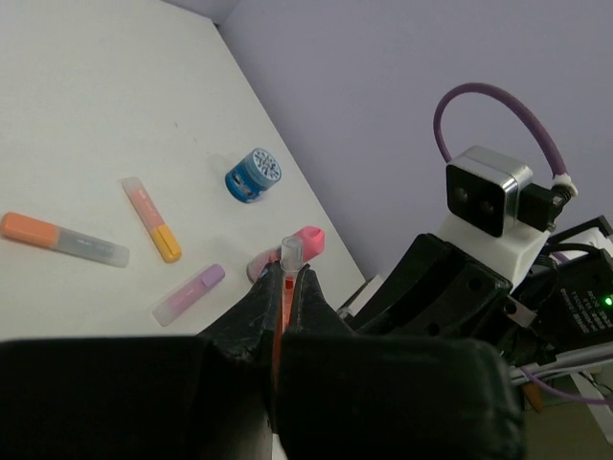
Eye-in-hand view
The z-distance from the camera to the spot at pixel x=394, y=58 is 74.0 cm.
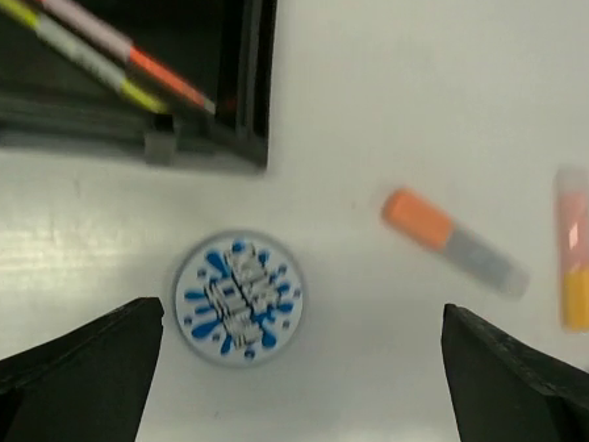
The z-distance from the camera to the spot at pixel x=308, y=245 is 31.6 cm.
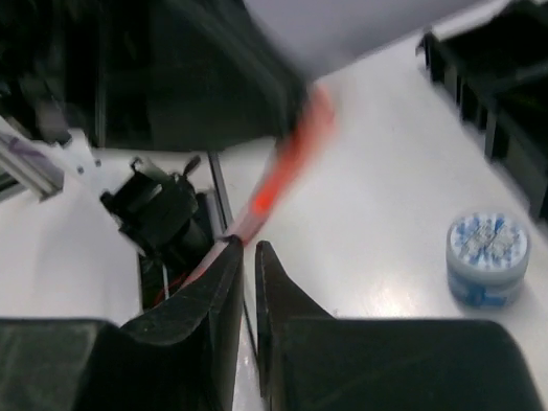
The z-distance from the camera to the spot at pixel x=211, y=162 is 63.6 cm.
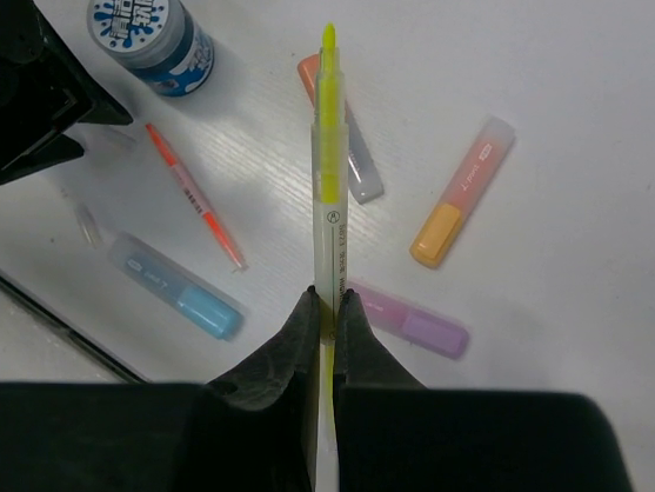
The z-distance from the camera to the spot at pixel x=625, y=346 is 31.3 cm.
